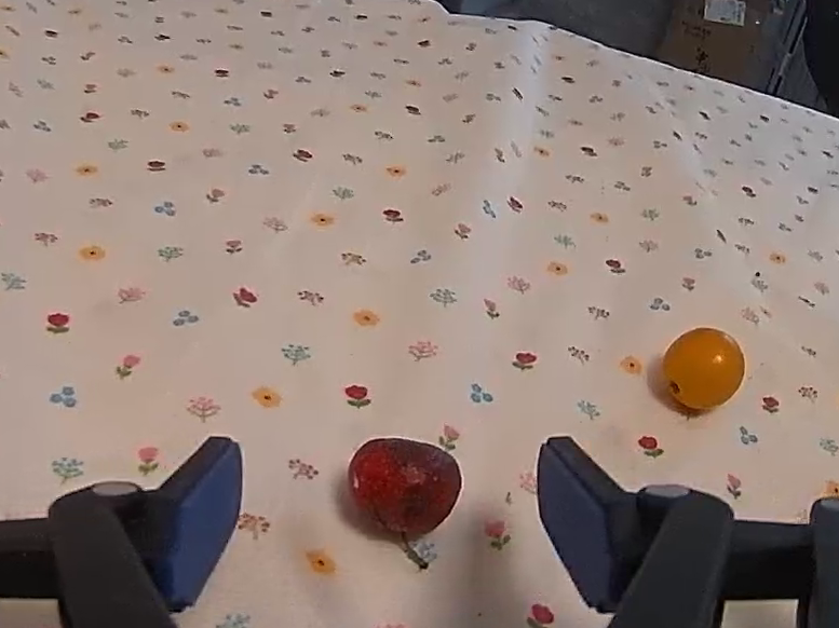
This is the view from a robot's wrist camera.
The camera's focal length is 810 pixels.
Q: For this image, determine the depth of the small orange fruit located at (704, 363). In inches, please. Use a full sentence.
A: Seen from the camera, the small orange fruit located at (704, 363) lies at a depth of 9.0in.
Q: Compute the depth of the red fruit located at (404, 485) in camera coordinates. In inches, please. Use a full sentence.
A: Along the camera's viewing axis, the red fruit located at (404, 485) is 6.8in out.
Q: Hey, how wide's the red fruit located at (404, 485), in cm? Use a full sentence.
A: Edge to edge, the red fruit located at (404, 485) spans 2.5cm.
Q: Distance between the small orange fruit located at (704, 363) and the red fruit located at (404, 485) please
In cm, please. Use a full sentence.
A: The Euclidean distance from the small orange fruit located at (704, 363) to the red fruit located at (404, 485) measures 10.9cm.
